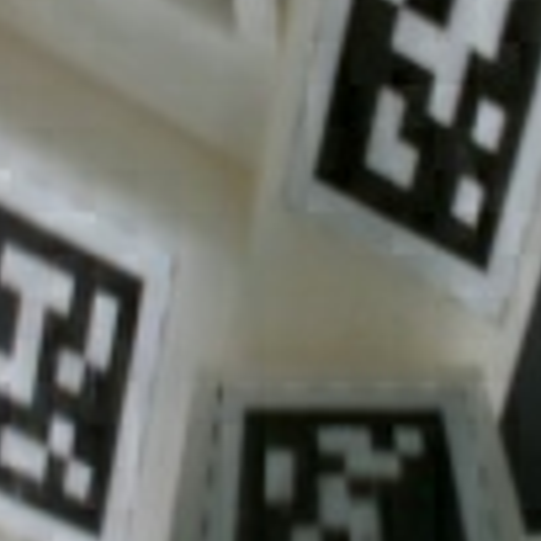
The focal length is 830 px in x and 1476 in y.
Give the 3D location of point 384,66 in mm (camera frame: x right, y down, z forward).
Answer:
(13, -13, 93)

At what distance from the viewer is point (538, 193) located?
9.6cm

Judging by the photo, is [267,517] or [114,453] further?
[114,453]

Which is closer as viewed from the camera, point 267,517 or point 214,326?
point 267,517

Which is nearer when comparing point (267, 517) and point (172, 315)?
point (267, 517)

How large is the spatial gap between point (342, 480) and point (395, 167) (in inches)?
1.08

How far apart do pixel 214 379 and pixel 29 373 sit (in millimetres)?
25

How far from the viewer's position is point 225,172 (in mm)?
103

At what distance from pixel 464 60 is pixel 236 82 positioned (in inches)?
1.08

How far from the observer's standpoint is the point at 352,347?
0.331 ft

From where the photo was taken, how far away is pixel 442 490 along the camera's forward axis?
75 millimetres

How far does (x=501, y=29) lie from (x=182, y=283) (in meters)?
0.040

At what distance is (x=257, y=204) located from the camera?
97mm

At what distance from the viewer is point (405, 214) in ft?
0.318

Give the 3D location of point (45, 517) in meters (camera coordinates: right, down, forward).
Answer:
(-0.028, 0.017, 0.106)

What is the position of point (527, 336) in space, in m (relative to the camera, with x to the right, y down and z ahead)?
(0.061, 0.009, 0.199)

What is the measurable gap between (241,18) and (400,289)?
26mm

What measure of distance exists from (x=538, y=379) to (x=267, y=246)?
0.405 feet

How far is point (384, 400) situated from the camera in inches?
3.36

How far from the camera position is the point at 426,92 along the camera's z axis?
0.307 ft

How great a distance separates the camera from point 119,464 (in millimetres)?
104
